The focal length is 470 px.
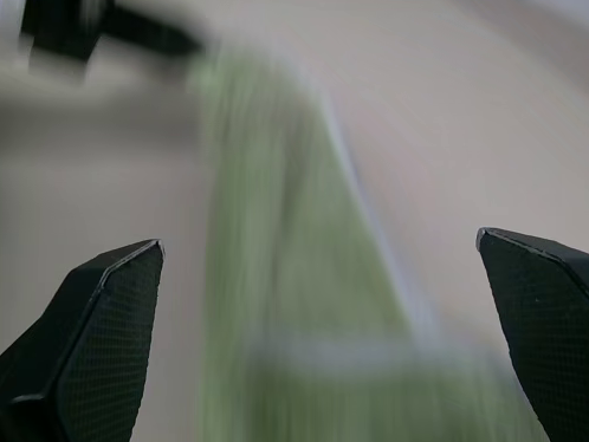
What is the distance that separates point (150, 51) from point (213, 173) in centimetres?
7.0

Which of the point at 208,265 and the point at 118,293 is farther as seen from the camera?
the point at 208,265

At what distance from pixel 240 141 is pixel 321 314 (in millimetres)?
128

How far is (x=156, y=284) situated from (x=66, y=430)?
0.044 meters

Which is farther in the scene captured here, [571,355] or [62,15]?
[62,15]

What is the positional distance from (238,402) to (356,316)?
6.1 centimetres

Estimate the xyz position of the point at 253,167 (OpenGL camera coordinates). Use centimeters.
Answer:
(-2.3, 3.0, -26.2)

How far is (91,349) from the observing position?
0.065 m

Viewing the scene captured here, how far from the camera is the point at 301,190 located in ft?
0.826

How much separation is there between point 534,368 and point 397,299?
119mm

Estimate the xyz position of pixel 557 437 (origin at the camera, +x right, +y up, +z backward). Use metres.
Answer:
(0.043, -0.035, -0.077)

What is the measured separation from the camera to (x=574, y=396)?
7.2 centimetres

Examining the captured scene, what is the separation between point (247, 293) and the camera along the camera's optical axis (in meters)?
0.197

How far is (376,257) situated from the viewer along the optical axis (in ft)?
0.726

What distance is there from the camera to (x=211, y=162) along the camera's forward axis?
261 millimetres

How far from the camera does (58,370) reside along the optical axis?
57 millimetres

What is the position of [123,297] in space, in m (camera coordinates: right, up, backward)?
(-0.029, -0.013, -0.078)

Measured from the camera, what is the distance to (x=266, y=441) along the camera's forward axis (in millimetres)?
149

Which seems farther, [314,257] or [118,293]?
[314,257]

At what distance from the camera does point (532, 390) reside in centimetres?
8.4

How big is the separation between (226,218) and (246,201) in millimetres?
16
